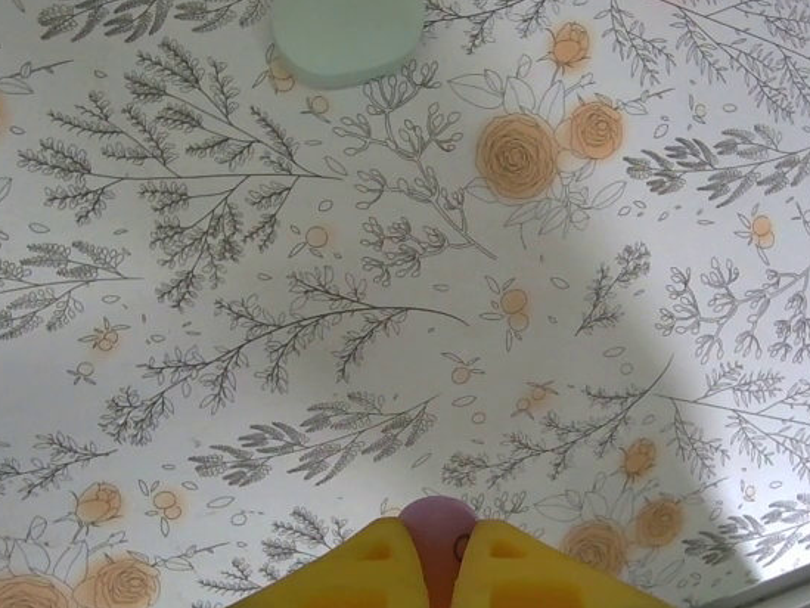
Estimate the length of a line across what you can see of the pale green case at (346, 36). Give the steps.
Real span ~ 5.6 cm
Edge pixels: (273, 36), (421, 36)
Apparent span = 421 - 273 = 148 px
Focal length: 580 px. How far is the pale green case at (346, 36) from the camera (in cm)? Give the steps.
Depth = focal length * real span / apparent span = 580 * 5.6 / 148 = 21.9 cm
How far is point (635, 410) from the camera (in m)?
0.291
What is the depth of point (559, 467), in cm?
28.5
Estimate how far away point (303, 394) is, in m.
0.254
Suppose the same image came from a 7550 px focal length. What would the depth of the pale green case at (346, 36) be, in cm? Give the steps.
Depth = focal length * real span / apparent span = 7550 * 5.6 / 148 = 285.7 cm
